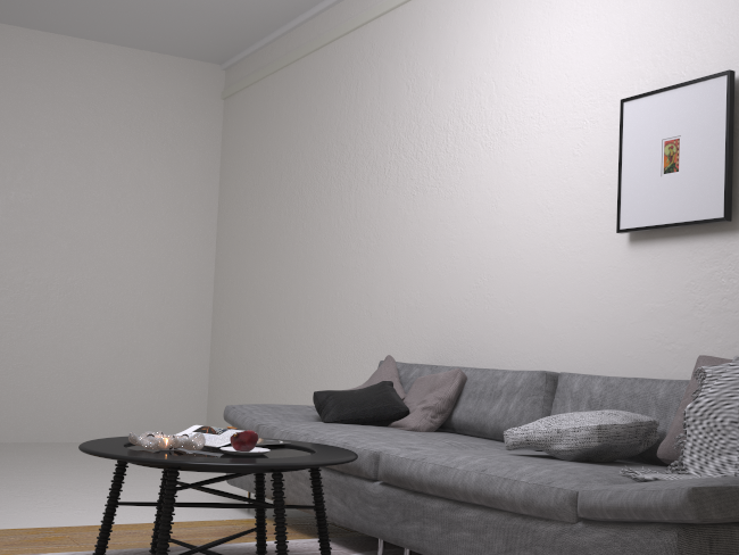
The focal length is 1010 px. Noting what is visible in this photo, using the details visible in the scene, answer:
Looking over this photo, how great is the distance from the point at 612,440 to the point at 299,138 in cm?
441

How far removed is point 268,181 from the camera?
7677mm

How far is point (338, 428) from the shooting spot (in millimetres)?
4394

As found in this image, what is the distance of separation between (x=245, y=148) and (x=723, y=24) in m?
4.80

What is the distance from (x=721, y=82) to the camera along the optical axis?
3884 millimetres

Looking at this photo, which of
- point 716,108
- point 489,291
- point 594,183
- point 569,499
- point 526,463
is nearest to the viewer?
point 569,499

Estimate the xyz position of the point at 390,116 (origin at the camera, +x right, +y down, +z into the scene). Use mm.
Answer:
(127, -981, 6159)

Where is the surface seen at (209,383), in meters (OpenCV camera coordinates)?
(-1.34, 0.89, 8.42)

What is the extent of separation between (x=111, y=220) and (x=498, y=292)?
4099mm

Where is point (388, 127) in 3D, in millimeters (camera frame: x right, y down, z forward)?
(113, -914, 6174)

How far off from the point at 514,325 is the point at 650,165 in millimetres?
1144

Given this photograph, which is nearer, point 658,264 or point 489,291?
point 658,264

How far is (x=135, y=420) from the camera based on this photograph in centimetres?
812

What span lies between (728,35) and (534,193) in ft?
4.06

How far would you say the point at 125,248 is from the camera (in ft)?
26.7

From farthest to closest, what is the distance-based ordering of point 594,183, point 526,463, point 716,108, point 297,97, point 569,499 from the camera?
1. point 297,97
2. point 594,183
3. point 716,108
4. point 526,463
5. point 569,499

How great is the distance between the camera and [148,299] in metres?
8.22

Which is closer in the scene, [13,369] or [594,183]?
[594,183]

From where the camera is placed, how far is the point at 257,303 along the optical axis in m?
7.69

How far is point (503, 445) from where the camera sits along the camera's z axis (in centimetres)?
423

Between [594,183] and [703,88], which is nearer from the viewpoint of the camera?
[703,88]

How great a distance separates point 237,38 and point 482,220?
346 cm

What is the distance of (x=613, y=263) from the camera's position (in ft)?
14.4
